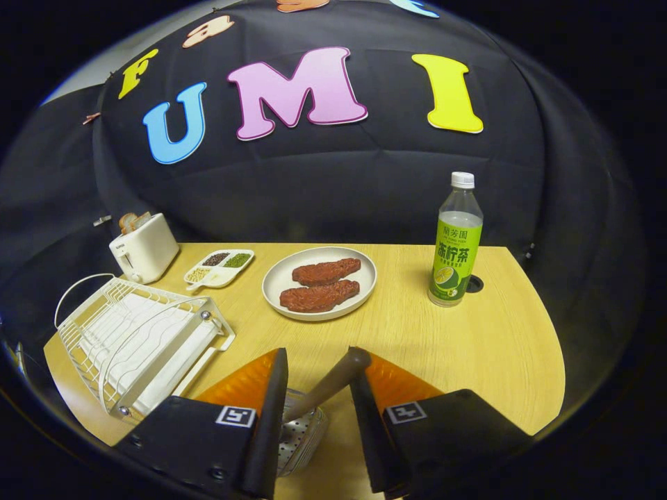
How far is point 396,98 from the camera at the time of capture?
1.360 feet

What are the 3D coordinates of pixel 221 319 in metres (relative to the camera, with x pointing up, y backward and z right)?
(-0.113, -0.283, -0.158)

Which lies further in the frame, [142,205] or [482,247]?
[142,205]

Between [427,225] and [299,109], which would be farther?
[427,225]

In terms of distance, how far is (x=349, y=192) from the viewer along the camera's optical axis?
55.2 centimetres

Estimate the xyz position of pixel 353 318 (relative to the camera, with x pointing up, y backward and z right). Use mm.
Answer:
(-113, -315, 30)

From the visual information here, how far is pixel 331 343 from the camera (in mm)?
276

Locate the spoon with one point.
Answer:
(333, 382)

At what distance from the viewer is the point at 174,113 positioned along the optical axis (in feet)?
1.519

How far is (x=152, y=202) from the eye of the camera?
0.666m

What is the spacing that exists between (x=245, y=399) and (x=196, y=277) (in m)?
0.467

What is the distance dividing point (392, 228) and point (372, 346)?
0.393 m

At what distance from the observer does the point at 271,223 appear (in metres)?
0.630

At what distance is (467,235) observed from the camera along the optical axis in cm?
24.7

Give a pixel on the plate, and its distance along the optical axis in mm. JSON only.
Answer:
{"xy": [284, 281], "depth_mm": 408}

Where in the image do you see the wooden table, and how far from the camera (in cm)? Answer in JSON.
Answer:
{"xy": [422, 333], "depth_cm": 26.7}

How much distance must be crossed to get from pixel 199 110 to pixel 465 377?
2.939 ft

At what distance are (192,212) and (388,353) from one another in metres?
0.750

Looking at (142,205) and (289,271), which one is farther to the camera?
(142,205)

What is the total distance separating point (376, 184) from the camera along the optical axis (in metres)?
0.532
